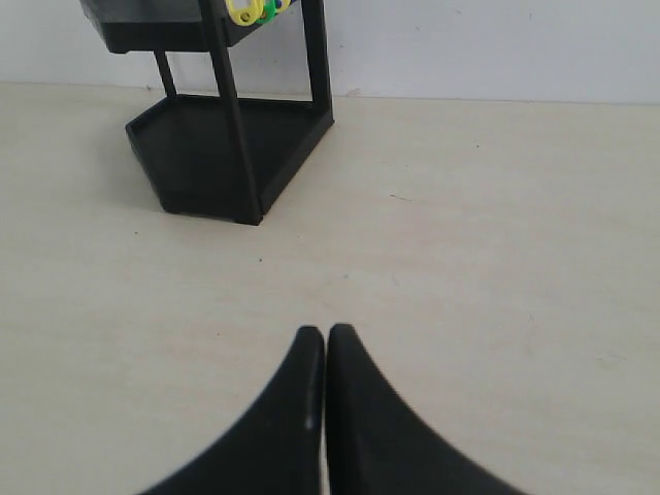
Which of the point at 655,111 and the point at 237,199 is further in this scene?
the point at 655,111

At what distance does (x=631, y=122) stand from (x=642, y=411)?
0.380 meters

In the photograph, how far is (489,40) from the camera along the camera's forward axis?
0.598 metres

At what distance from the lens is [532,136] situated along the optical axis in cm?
55.4

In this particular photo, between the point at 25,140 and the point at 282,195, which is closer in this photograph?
the point at 282,195

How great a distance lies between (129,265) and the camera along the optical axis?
439 millimetres

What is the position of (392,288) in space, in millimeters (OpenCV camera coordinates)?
(48, 47, 385)

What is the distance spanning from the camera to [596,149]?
0.521 metres

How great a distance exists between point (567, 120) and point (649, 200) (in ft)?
0.546

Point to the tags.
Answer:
[257,9]

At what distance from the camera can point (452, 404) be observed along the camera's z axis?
0.988 ft

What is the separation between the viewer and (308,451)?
6.9 centimetres

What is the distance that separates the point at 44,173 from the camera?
1.951ft

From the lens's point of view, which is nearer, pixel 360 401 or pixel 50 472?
pixel 360 401

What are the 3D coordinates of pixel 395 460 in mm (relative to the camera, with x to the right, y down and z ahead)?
(9, 30, 66)

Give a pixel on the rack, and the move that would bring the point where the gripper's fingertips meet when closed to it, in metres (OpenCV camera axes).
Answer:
[222, 156], offset (-0.116, -0.108, 0.438)

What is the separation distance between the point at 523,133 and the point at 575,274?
23.2 centimetres

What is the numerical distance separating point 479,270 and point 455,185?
12.4 centimetres

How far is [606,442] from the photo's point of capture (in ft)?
0.900
